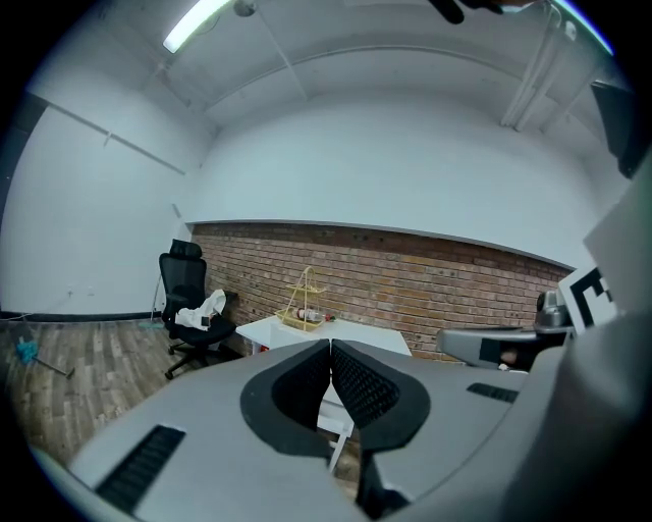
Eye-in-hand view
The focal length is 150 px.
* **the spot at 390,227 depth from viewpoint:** 0.92 m
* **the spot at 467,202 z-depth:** 0.77 m
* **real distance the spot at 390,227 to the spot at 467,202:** 0.57 m
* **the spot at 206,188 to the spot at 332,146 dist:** 1.68 m
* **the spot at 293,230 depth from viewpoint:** 1.24 m
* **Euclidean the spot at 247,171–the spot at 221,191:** 0.40 m
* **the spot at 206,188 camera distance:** 1.55 m
